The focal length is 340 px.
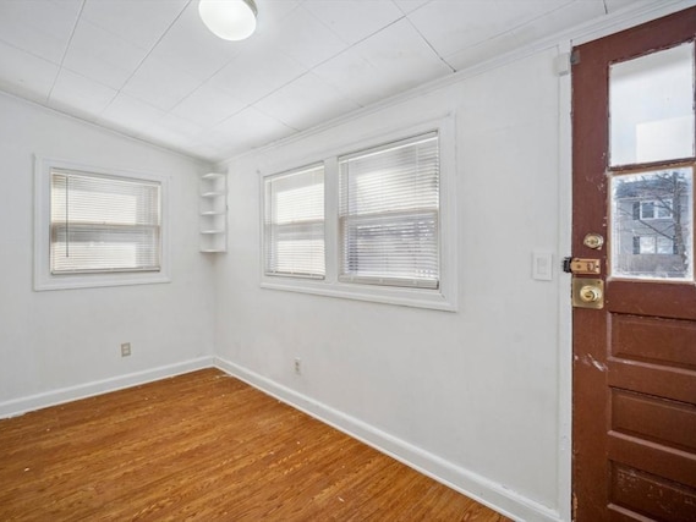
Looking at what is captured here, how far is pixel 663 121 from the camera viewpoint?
4.38 feet

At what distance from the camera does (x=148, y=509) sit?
1.77 metres

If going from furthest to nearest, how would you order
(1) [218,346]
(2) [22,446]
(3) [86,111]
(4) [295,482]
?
1. (1) [218,346]
2. (3) [86,111]
3. (2) [22,446]
4. (4) [295,482]

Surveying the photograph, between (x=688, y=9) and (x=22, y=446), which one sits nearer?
(x=688, y=9)

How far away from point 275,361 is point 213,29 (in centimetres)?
255

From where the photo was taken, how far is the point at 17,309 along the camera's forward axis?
2.83m

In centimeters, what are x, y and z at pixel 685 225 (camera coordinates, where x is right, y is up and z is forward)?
(129, 14, 129)

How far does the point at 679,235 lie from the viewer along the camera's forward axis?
1307mm

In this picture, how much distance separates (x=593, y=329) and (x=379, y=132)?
64.9 inches

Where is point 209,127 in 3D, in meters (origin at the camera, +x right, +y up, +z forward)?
(-1.22, 1.17, 2.99)

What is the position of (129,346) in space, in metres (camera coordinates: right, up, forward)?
(-2.20, -0.86, 3.41)

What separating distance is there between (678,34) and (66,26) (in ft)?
9.73

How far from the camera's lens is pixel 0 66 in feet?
7.75

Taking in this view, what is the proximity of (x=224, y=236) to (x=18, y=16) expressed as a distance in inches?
88.1

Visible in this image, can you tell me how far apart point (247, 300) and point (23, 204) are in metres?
2.00

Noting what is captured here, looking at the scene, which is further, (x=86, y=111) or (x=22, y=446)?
(x=86, y=111)

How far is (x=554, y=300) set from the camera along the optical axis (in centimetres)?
158

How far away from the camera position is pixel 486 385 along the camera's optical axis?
5.93 ft

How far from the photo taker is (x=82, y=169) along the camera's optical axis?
3.13 m

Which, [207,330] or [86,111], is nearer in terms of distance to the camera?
[86,111]

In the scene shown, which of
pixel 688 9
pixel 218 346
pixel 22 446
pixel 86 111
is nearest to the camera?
pixel 688 9

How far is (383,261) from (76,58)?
2394 millimetres

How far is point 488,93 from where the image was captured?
1777mm
